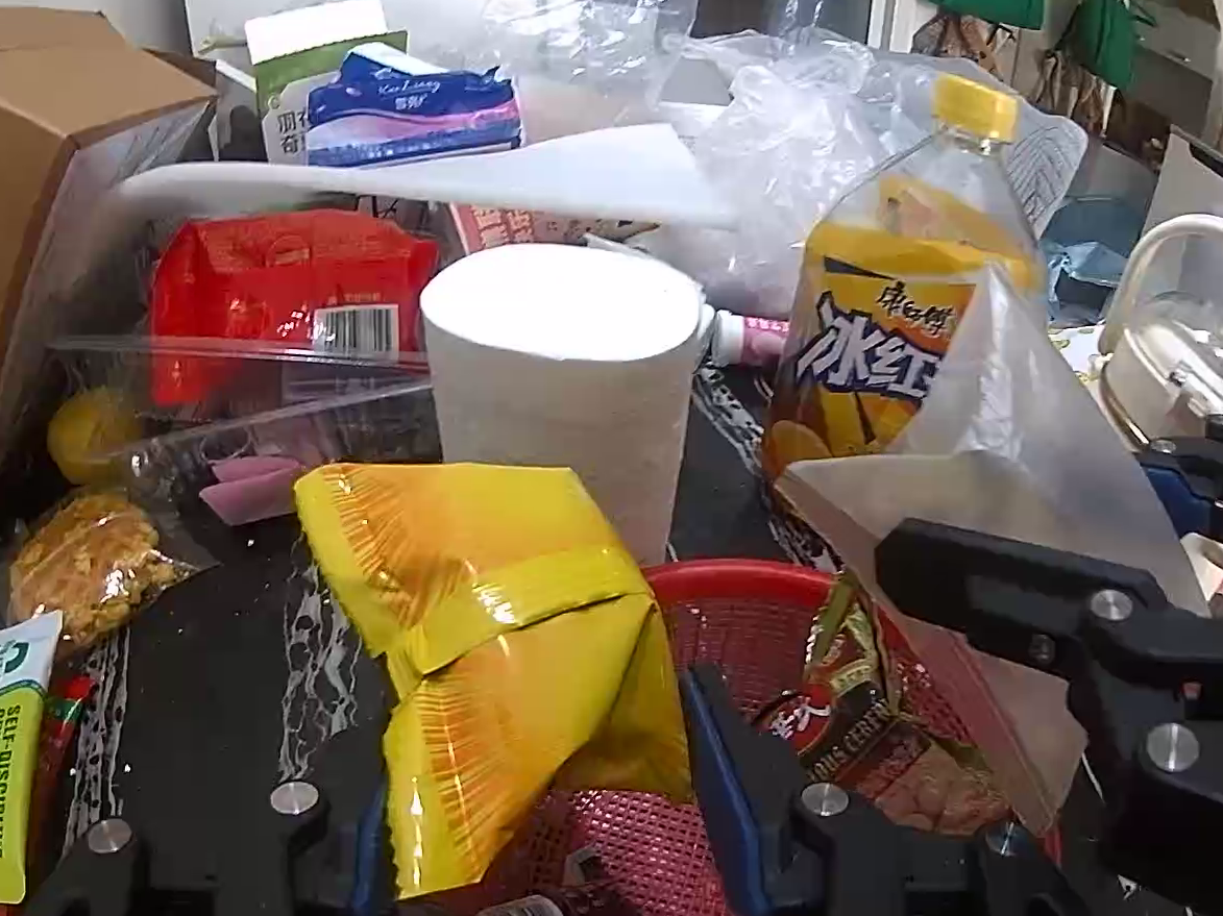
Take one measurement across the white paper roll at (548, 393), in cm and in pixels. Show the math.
True size ~ 6.8 cm
Endpoints: (431, 373), (686, 418)
Apparent size = sqrt((686 - 431)**2 + (418 - 373)**2) = 259 px
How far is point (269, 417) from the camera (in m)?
0.255
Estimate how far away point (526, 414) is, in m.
0.155
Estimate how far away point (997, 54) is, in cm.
117.4
